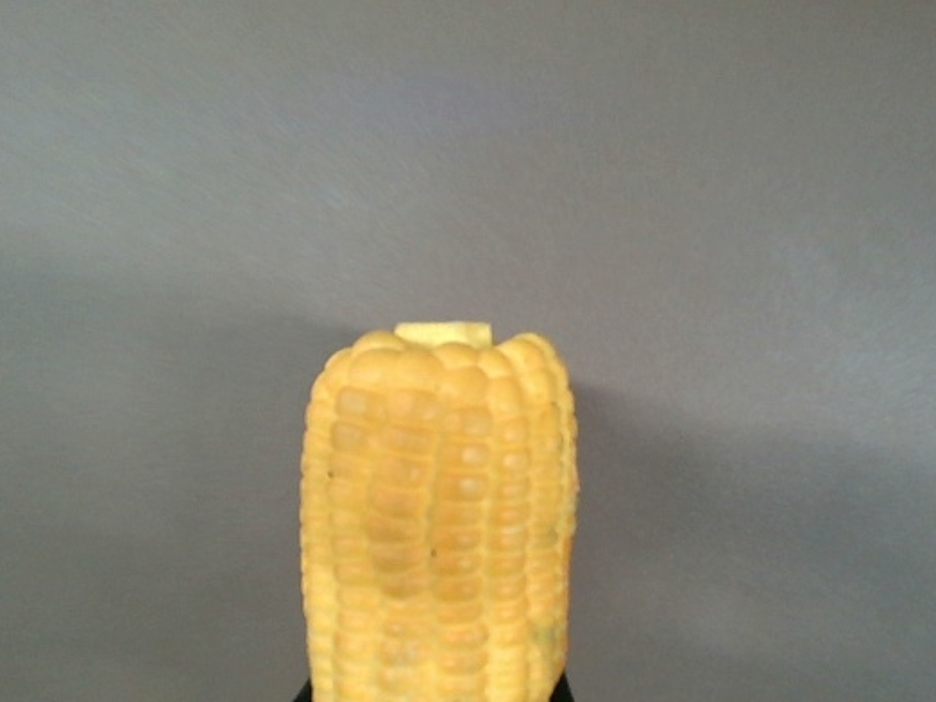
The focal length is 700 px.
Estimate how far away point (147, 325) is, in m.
0.18
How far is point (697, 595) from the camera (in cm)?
19.4
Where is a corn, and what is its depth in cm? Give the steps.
Location: (439, 455)
Opposite edges: (303, 591), (568, 591)
Size in pixels = 568 - 303 = 265 px
Actual size: about 4.5 cm
Depth = focal length * actual size / size in pixels = 700 * 4.5 / 265 = 11.9 cm
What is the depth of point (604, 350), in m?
0.18
